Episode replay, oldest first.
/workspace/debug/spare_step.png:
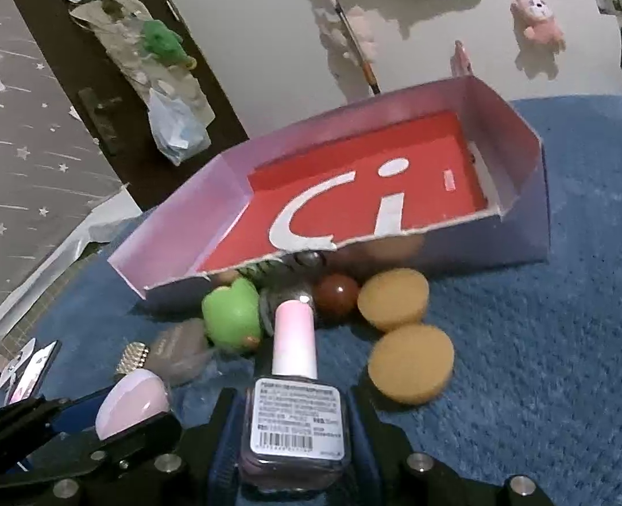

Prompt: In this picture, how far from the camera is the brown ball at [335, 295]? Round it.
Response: About 19 centimetres.

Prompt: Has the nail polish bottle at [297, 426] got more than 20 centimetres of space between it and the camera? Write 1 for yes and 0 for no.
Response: 0

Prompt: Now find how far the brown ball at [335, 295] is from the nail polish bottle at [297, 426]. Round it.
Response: About 10 centimetres.

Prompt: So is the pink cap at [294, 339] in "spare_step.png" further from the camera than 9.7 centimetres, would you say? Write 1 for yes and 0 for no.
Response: 1

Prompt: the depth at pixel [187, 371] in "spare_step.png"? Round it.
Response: About 20 centimetres.

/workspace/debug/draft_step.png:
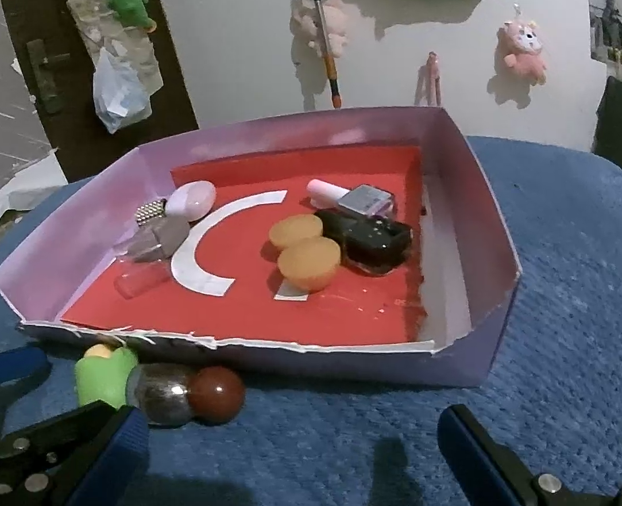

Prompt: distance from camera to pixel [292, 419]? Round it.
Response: About 15 centimetres.

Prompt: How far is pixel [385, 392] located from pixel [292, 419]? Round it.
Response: About 4 centimetres.

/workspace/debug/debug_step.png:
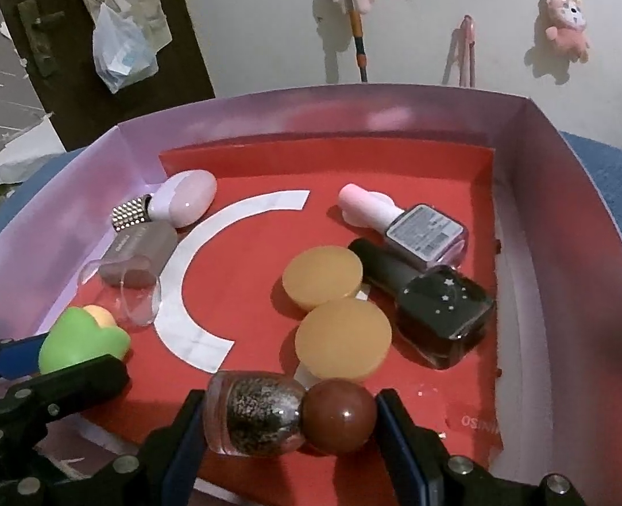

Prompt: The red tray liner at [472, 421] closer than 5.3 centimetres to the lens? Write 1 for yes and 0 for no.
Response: 0

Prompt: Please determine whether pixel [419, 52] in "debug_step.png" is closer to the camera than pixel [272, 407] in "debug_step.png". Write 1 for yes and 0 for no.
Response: 0

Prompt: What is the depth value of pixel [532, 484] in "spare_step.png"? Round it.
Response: About 6 centimetres.

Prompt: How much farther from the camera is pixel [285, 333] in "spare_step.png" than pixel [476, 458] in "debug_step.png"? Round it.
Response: 4 centimetres.

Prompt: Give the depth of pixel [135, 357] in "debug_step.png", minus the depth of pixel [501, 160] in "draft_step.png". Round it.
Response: -17 centimetres.

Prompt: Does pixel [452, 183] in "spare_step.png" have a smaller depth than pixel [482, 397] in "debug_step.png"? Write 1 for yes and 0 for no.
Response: 0

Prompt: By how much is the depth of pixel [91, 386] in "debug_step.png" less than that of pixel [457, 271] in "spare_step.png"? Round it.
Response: 7 centimetres.

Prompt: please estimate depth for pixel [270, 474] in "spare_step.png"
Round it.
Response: About 9 centimetres.

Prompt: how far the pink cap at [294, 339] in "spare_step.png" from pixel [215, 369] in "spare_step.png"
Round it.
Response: About 10 centimetres.

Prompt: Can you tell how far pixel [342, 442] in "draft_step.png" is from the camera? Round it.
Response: About 13 centimetres.

